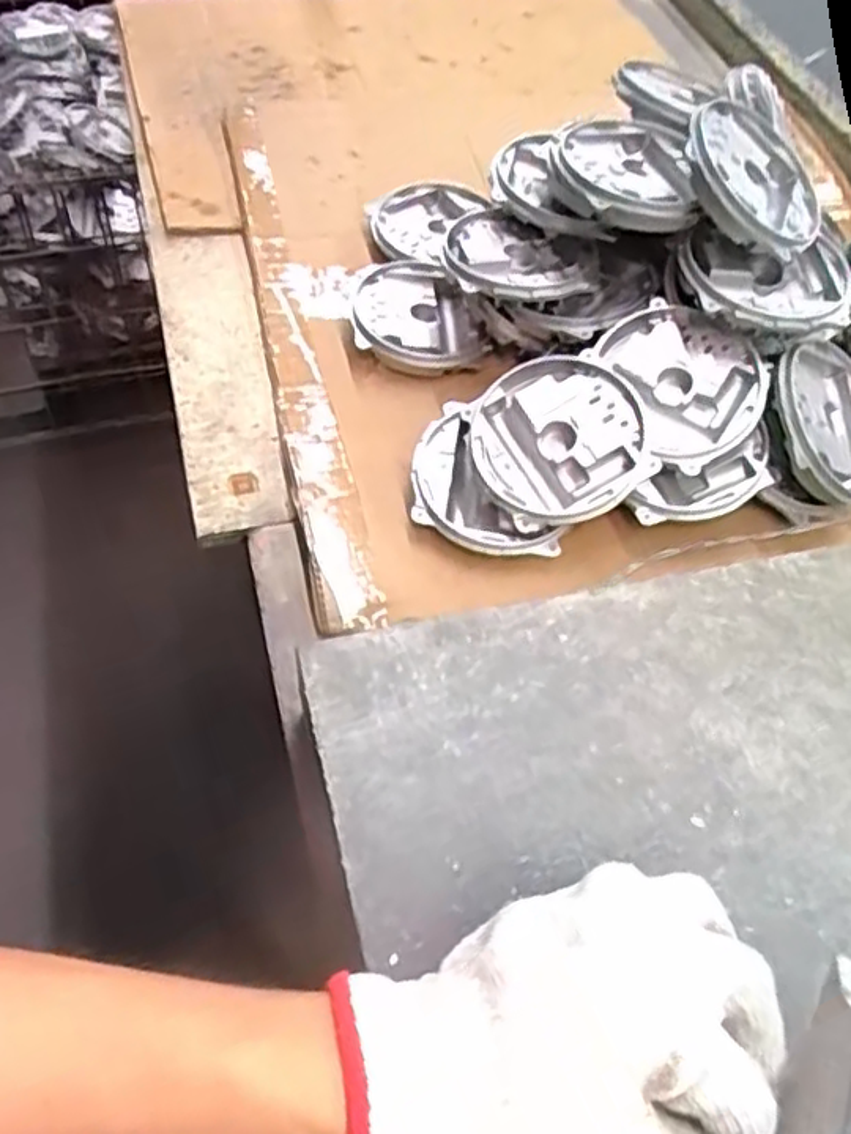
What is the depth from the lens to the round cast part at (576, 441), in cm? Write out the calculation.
Edge pixels: (470, 458), (657, 458)
Actual size across the view ≈ 11.7 cm
Apparent size = 657 - 470 = 187 px
Focal length ≈ 900 px
Depth = focal length × actual size / apparent size = 900 × 11.7 / 187 = 56.3 cm
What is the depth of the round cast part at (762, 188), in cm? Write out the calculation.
Edge pixels: (705, 102), (788, 259)
Actual size across the view ≈ 11.5 cm
Apparent size = √((788 - 705)² + (259 - 102)²) = 178 px
Depth = focal length × actual size / apparent size = 900 × 11.5 / 178 = 58.1 cm
